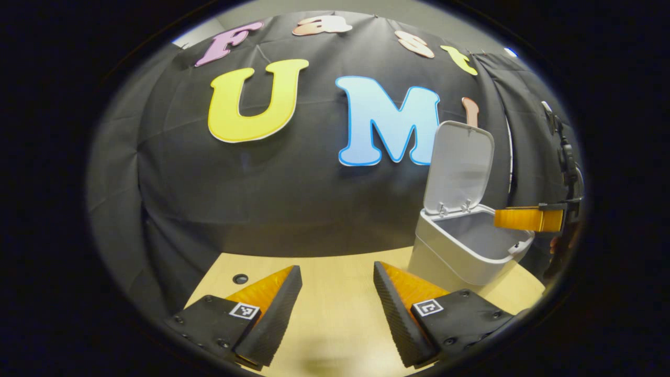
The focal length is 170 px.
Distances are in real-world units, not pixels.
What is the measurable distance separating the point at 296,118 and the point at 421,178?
1.418 feet

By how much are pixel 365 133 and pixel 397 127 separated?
0.107 metres

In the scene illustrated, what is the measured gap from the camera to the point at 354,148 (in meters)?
0.429

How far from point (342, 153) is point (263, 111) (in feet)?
0.864

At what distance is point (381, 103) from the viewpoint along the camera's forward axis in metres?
0.415

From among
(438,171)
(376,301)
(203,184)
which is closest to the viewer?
(438,171)

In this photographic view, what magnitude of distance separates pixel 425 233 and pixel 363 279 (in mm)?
302

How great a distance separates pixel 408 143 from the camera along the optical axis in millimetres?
452

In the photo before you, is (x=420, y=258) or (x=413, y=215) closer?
(x=420, y=258)

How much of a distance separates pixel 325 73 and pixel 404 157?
1.260 feet

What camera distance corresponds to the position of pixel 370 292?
0.380 m

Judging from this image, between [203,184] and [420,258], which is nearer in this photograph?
[420,258]

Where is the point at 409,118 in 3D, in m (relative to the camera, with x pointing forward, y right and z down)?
(0.434, 0.230, -0.252)

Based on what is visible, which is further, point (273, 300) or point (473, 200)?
point (473, 200)

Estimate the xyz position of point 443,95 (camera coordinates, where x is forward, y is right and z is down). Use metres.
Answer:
(0.430, 0.414, -0.409)

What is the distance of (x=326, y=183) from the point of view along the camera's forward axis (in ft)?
1.519

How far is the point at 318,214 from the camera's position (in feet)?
1.608

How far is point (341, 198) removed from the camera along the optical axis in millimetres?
480

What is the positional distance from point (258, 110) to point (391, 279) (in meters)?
0.503

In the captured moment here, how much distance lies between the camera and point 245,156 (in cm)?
42.1

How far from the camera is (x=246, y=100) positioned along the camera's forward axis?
369 mm

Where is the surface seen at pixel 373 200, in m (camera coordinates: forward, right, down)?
(0.491, 0.118, 0.035)

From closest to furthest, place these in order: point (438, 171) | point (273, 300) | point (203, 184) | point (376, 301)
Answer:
point (273, 300) < point (438, 171) < point (376, 301) < point (203, 184)
